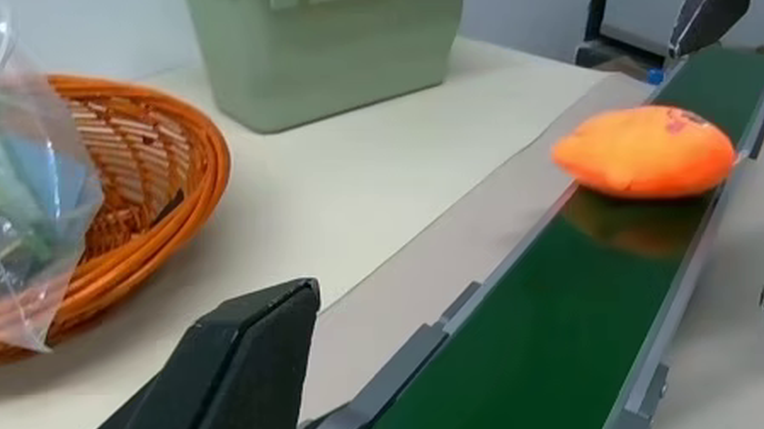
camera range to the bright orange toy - 37.9 cm
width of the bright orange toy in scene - 5.7 cm
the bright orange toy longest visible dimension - 10.5 cm
